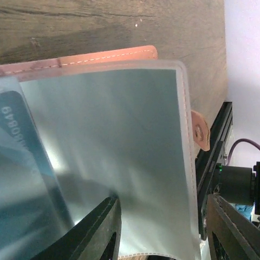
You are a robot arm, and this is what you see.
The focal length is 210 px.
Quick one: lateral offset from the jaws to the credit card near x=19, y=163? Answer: 4 cm left
